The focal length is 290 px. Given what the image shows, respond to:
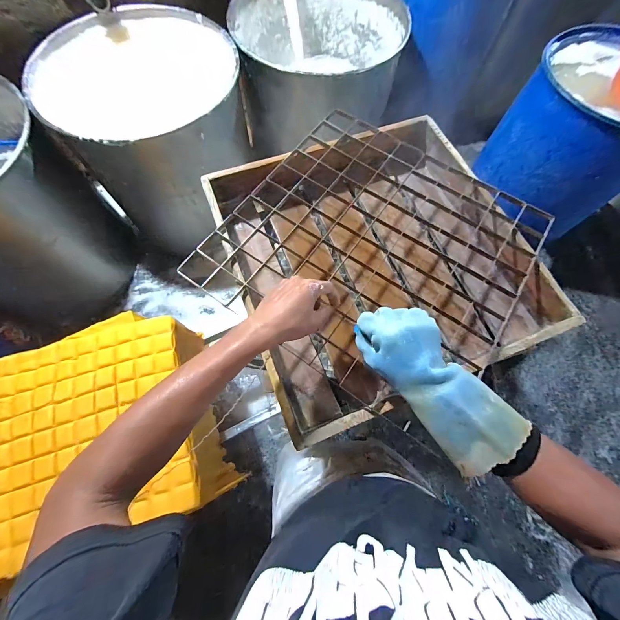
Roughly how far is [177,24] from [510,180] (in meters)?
1.564

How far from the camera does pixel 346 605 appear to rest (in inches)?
9.72

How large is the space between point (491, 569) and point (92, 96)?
1.672 meters

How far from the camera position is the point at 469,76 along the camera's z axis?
163.7 centimetres

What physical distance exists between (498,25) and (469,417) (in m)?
2.046

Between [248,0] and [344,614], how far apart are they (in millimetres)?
2065

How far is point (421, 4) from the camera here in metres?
1.395

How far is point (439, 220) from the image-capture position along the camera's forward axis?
677 mm

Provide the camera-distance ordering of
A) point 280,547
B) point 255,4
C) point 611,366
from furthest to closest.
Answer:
point 611,366 → point 255,4 → point 280,547

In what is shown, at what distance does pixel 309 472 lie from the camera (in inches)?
26.54

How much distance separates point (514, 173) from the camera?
122.4 cm

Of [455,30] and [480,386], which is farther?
[455,30]

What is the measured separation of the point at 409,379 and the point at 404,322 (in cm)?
7.3

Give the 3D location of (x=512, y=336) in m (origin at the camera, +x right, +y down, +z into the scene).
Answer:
(0.413, 0.053, 0.598)

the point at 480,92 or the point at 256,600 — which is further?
the point at 480,92

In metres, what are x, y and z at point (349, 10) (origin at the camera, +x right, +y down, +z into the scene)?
(0.202, -1.529, 1.496)

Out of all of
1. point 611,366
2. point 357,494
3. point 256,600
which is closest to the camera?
point 256,600

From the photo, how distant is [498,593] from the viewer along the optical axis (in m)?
0.256

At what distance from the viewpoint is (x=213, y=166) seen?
4.014 feet

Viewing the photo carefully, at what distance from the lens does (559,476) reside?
1.106 feet

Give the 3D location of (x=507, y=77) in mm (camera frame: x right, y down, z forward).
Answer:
(1119, -1317, 1659)

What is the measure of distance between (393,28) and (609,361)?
6.627 feet

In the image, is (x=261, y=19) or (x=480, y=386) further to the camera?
(x=261, y=19)
